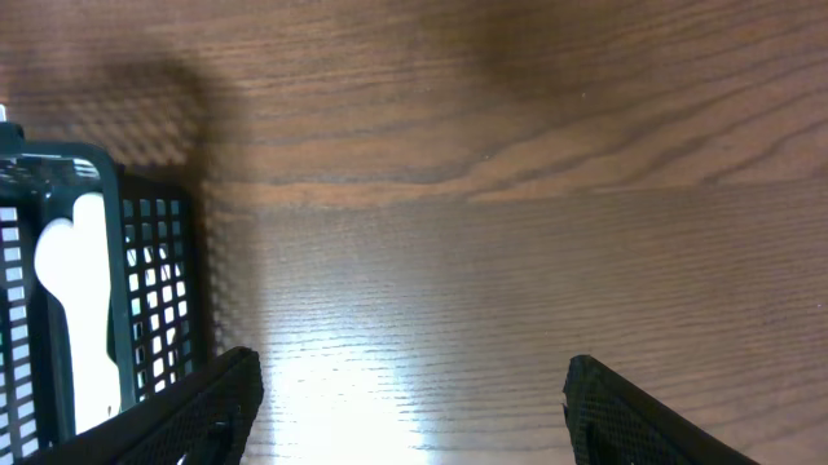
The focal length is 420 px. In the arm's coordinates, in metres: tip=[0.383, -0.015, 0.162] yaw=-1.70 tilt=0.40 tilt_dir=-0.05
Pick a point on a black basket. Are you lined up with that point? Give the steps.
Black basket: pixel (30, 342)
Going straight down, the gripper lands at: (421, 278)
Error right in the picture ≈ -0.246 m
Error up in the picture ≈ -0.041 m
Picture right, in the arm's axes = (cos(yaw), sin(yaw)) = (cos(-1.70), sin(-1.70)) = (-0.129, -0.992)
Picture up, in the arm's axes = (-sin(yaw), cos(yaw)) = (0.992, -0.129)
Move = error right × picture right + error up × picture up = -0.246 × (-0.129, -0.992) + (-0.041) × (0.992, -0.129) = (-0.009, 0.249) m
Goal = tip + move = (0.383, -0.015) + (-0.009, 0.249) = (0.374, 0.234) m
Distance to move = √((-0.009)² + 0.249²) = 0.249 m
Lined up (within 0.02 m)? 0.249 ≥ 0.02, so no
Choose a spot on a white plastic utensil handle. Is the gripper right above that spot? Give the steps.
White plastic utensil handle: pixel (70, 251)
Going straight down, the gripper lands at: (421, 278)
Error right in the picture ≈ -0.223 m
Error up in the picture ≈ 0.016 m
Picture right, in the arm's axes = (cos(yaw), sin(yaw)) = (cos(-1.70), sin(-1.70)) = (-0.129, -0.992)
Picture up, in the arm's axes = (-sin(yaw), cos(yaw)) = (0.992, -0.129)
Move = error right × picture right + error up × picture up = -0.223 × (-0.129, -0.992) + 0.016 × (0.992, -0.129) = (0.045, 0.219) m
Goal = tip + move = (0.383, -0.015) + (0.045, 0.219) = (0.428, 0.204) m
Distance to move = √(0.045² + 0.219²) = 0.224 m
Lined up (within 0.02 m)? 0.224 ≥ 0.02, so no
